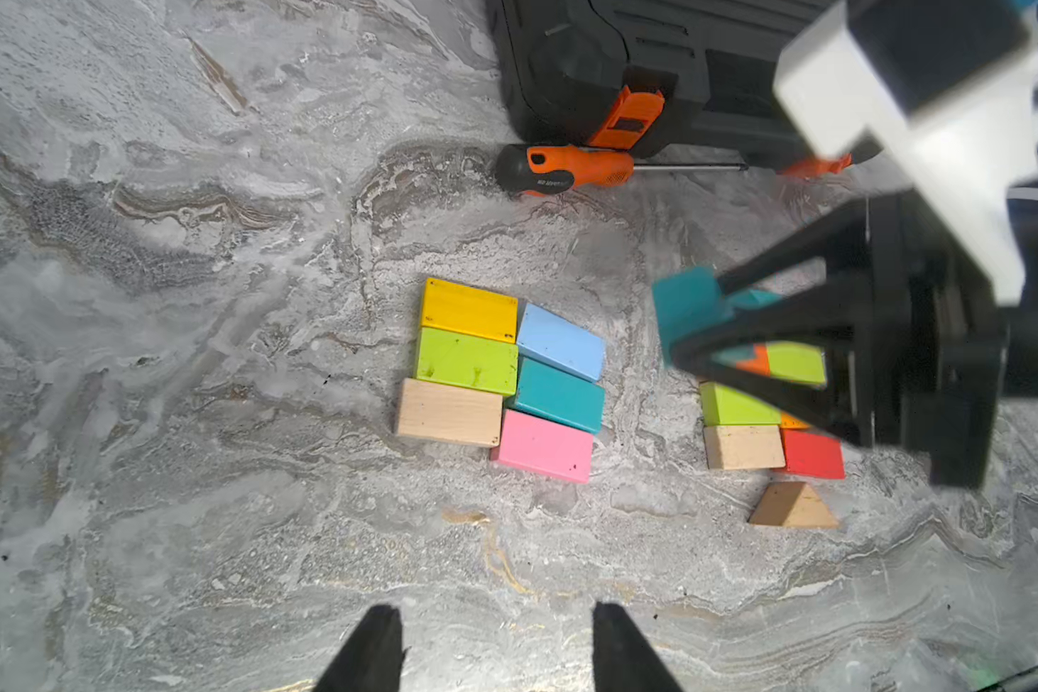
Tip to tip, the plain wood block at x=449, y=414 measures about 2 inches.
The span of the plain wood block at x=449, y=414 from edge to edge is 1 inch.
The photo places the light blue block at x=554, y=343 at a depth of 12 inches.
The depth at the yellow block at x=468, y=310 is 11 inches.
